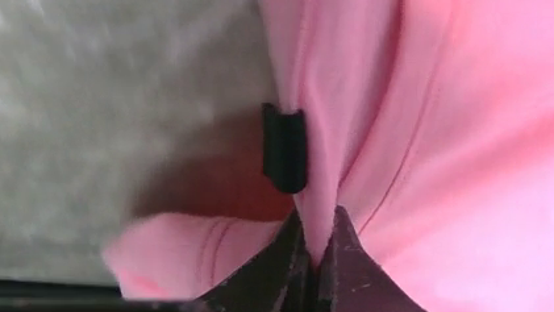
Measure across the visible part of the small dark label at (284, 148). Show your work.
True span: about 2.4 cm
Endpoints: (284, 113), (284, 192)
Apparent span = 192 - 113 = 79 px
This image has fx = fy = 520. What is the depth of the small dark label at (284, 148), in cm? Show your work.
Depth = focal length * true span / apparent span = 520 * 2.4 / 79 = 15.8 cm
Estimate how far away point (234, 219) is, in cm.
20.0
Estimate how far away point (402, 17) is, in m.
0.163
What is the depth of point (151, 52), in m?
0.153
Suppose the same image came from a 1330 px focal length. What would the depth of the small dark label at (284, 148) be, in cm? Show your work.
Depth = focal length * true span / apparent span = 1330 * 2.4 / 79 = 40.4 cm
